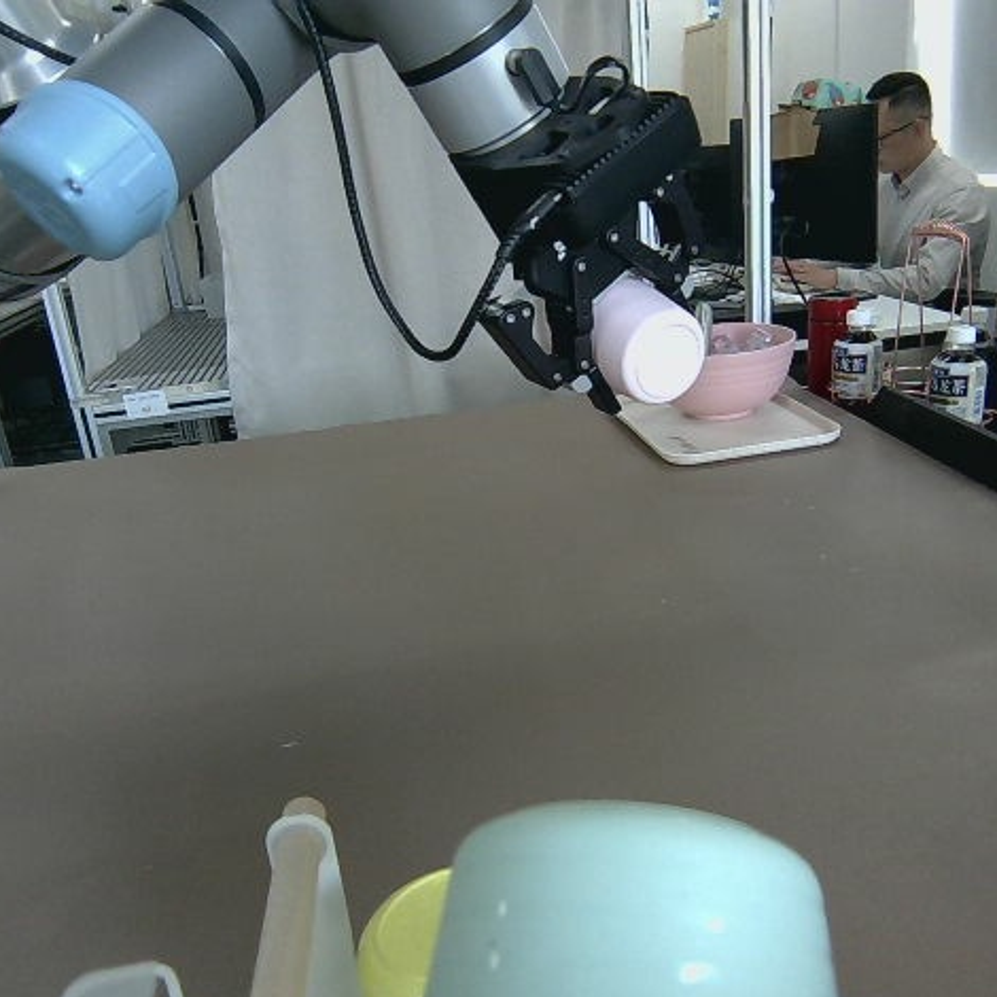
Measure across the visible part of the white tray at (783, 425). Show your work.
Physical size ≈ 24.2 cm
Opposite edges: (638, 432), (839, 424)
Apparent size = sqrt((839 - 638)^2 + (432 - 424)^2) = 201 px
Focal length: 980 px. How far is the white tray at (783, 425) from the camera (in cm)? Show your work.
Distance from the camera = focal length * physical size / apparent size = 980 * 24.2 / 201 = 118.0 cm
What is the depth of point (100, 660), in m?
0.802
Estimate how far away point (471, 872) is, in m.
0.141
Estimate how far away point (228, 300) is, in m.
1.887
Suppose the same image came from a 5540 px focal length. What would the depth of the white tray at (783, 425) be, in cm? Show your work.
Distance from the camera = focal length * physical size / apparent size = 5540 * 24.2 / 201 = 667.0 cm
